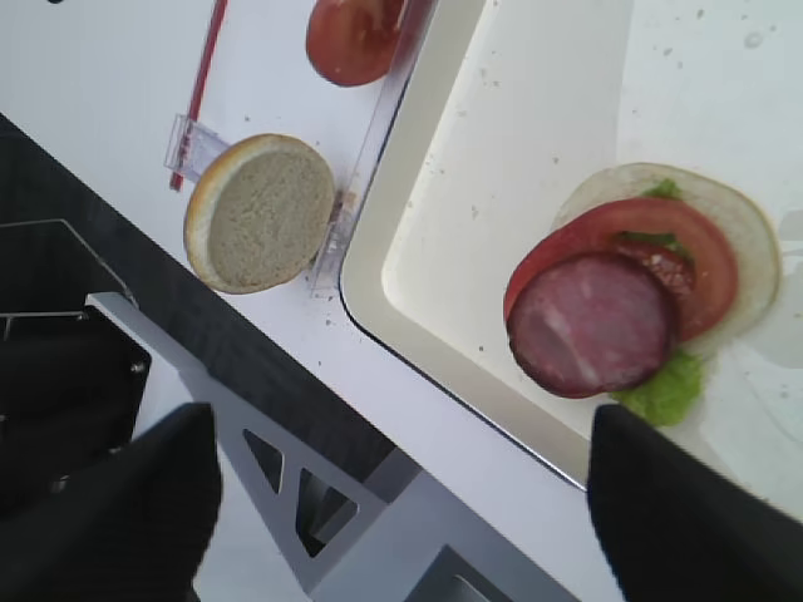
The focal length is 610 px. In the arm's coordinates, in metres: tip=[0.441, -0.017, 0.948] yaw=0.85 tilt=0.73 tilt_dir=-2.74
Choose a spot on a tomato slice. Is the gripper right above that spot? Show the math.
Tomato slice: pixel (684, 257)
Going straight down, the gripper lands at: (627, 352)
Error right in the picture ≈ 0.013 m
Error up in the picture ≈ 0.034 m
Picture right, in the arm's axes = (cos(yaw), sin(yaw)) = (cos(0.85), sin(0.85)) = (0.660, 0.751)
Picture up, in the arm's axes = (-sin(yaw), cos(yaw)) = (-0.751, 0.660)
Move = error right × picture right + error up × picture up = 0.013 × (0.660, 0.751) + 0.034 × (-0.751, 0.660) = (-0.017, 0.032) m
Target = tip + move = (0.441, -0.017) + (-0.017, 0.032) = (0.424, 0.015) m
Length of the move = √((-0.017)² + 0.032²) = 0.036 m
Lined up (within 0.02 m)? 0.036 ≥ 0.02, so no
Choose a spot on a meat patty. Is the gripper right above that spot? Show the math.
Meat patty: pixel (590, 324)
Going straight down, the gripper lands at: (627, 352)
Error right in the picture ≈ -0.014 m
Error up in the picture ≈ 0.009 m
Picture right, in the arm's axes = (cos(yaw), sin(yaw)) = (cos(0.85), sin(0.85)) = (0.660, 0.751)
Picture up, in the arm's axes = (-sin(yaw), cos(yaw)) = (-0.751, 0.660)
Move = error right × picture right + error up × picture up = -0.014 × (0.660, 0.751) + 0.009 × (-0.751, 0.660) = (-0.016, -0.005) m
Target = tip + move = (0.441, -0.017) + (-0.016, -0.005) = (0.425, -0.022) m
Length of the move = √((-0.016)² + (-0.005)²) = 0.017 m
Lined up (within 0.02 m)? 0.017 < 0.02, so yes
